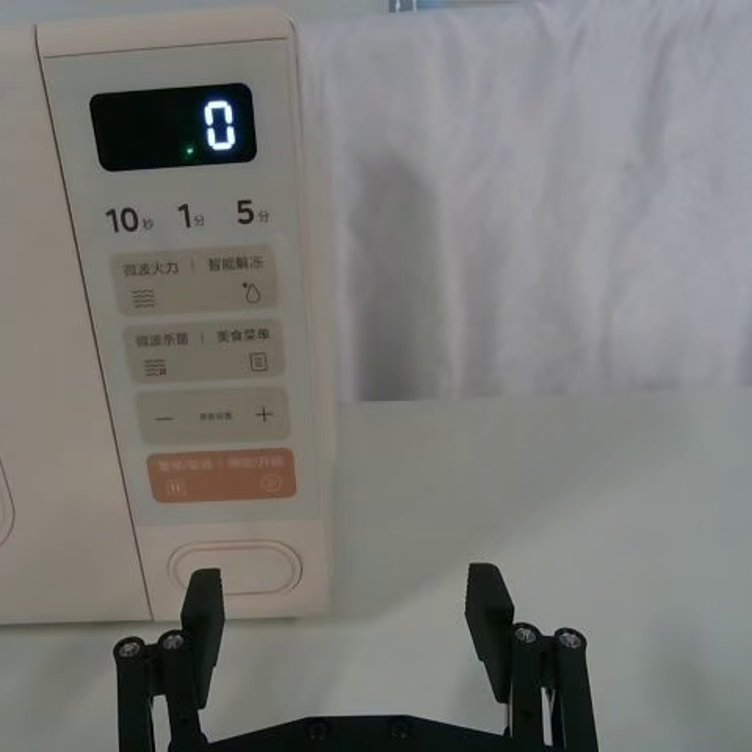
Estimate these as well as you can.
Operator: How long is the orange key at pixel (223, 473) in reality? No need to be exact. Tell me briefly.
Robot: around 6 cm
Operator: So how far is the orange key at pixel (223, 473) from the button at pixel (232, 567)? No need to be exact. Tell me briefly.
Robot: Around 5 cm, point to point.
